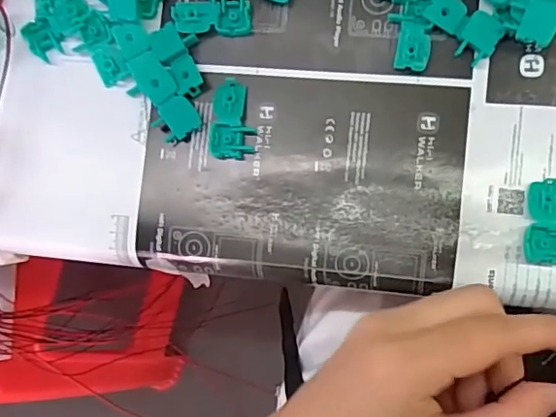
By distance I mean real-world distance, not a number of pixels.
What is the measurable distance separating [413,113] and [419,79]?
20mm

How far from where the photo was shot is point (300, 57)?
32.5 centimetres

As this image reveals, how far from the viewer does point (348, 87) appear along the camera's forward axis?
0.32 metres

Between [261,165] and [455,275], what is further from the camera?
[261,165]

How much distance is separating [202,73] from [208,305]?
2.375 feet

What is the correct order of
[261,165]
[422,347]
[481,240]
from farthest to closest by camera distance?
[261,165] → [481,240] → [422,347]

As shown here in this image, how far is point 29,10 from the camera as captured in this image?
1.177 feet

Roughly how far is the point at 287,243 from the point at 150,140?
0.335ft

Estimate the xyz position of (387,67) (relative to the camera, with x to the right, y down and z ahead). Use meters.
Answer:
(0.062, -0.078, 0.315)

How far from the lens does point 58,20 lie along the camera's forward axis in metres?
0.35

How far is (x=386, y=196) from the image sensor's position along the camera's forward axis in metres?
0.31

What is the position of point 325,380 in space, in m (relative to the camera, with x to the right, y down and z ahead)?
(0.020, 0.070, 0.221)

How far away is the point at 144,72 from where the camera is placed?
331mm

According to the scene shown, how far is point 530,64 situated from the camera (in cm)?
29.8

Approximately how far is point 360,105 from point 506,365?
16.2 centimetres

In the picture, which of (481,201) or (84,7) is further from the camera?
(84,7)

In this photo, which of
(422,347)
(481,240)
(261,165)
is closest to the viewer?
(422,347)

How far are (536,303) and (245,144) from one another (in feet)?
0.60

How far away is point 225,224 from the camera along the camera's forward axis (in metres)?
0.32

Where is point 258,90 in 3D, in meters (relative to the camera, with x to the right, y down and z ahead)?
(-0.010, -0.067, 0.328)

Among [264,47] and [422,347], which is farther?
[264,47]

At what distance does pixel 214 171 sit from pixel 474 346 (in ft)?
0.60

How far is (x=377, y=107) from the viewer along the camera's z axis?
1.023 ft
